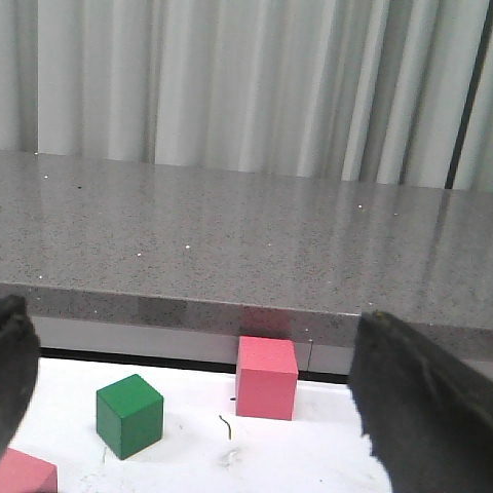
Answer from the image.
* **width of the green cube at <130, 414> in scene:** 0.077m
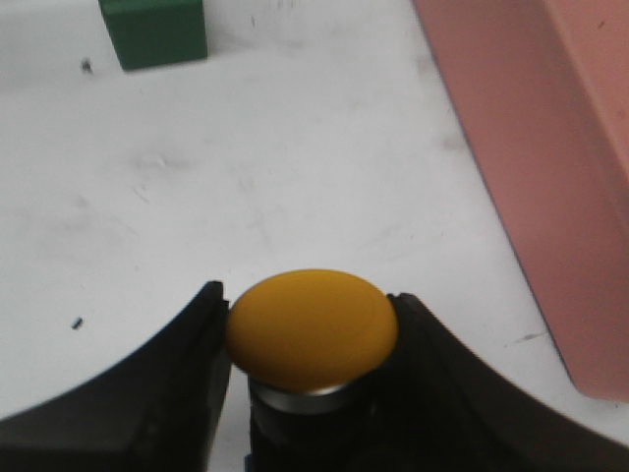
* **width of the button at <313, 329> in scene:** 0.038m
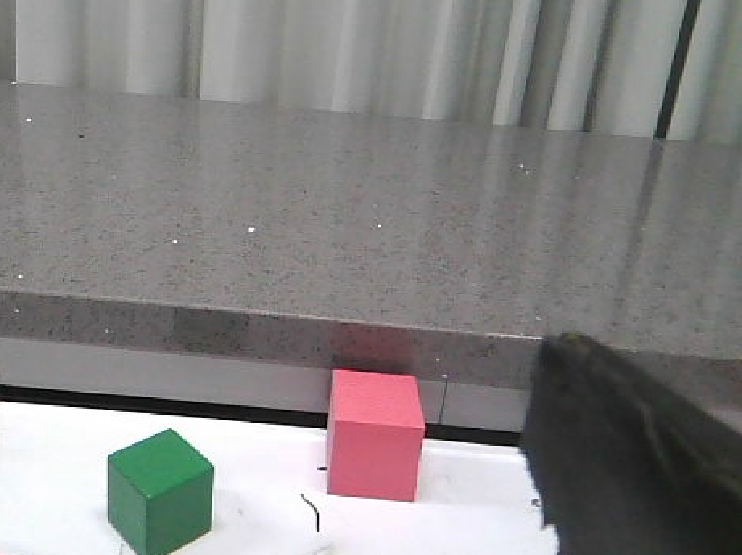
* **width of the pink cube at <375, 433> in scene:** 0.062m
